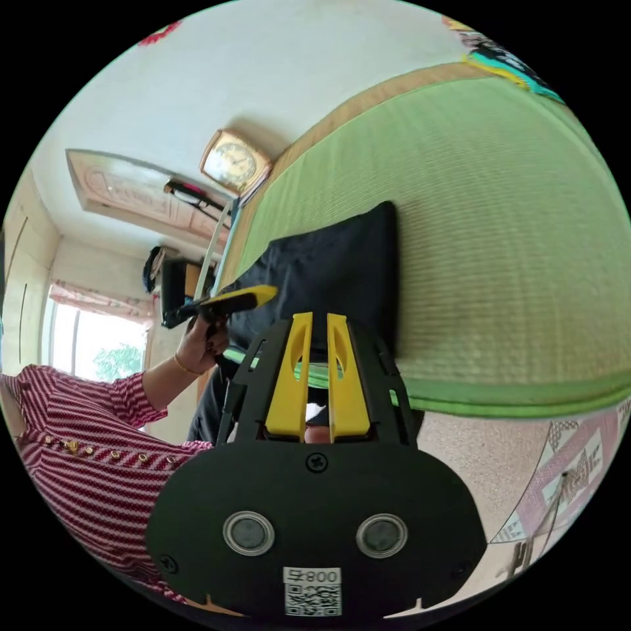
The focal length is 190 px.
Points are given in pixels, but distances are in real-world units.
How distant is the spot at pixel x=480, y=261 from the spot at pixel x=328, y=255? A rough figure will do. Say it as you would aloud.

thirty-three centimetres

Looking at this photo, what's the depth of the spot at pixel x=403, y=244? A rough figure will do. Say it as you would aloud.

thirty-two centimetres

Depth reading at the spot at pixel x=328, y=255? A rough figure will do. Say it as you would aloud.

forty-five centimetres

